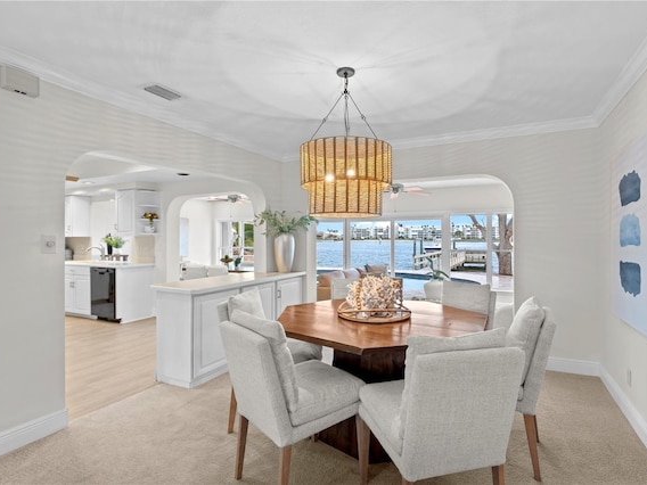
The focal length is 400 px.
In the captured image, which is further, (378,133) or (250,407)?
(378,133)

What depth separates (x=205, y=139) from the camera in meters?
4.08

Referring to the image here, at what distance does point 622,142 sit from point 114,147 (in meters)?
3.85

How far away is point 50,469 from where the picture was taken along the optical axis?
226cm

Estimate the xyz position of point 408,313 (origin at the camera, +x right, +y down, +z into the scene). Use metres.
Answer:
(0.58, 0.49, 2.73)

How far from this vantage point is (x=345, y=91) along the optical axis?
295 cm

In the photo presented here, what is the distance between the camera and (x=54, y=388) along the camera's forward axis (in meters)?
2.74

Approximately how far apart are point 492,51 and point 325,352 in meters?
3.28

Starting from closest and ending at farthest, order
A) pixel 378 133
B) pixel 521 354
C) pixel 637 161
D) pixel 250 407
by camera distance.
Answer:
pixel 521 354, pixel 250 407, pixel 637 161, pixel 378 133

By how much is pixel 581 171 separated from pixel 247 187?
3902mm

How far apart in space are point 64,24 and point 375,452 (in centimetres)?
286

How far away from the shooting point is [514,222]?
13.2ft

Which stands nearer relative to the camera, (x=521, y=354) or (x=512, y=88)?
(x=521, y=354)

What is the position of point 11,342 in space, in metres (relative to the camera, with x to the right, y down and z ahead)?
(-1.89, 0.61, 2.51)

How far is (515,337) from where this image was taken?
2.16 meters

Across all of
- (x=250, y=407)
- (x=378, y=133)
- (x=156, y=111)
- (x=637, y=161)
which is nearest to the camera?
(x=250, y=407)

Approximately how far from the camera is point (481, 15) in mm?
1983

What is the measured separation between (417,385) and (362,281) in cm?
128

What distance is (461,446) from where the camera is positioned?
1626 millimetres

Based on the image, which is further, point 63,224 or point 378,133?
point 378,133

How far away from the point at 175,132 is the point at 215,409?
2425 mm

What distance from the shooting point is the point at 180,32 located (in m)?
2.21

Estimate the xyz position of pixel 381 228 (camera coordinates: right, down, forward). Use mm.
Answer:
(1243, -307, 8590)
